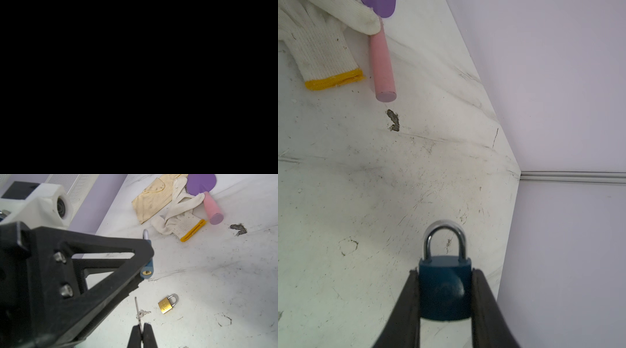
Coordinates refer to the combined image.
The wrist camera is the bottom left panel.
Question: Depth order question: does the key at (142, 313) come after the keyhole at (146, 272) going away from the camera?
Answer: yes

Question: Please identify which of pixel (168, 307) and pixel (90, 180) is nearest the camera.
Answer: pixel (168, 307)

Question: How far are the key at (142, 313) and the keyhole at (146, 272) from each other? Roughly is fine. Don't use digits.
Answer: two hundred fifteen millimetres

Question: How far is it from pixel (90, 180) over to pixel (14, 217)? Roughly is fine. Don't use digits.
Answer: four hundred eight millimetres

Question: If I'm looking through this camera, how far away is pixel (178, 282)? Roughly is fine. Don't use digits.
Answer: two hundred seventy-four millimetres

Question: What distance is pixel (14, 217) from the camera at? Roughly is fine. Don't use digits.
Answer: ninety-five millimetres

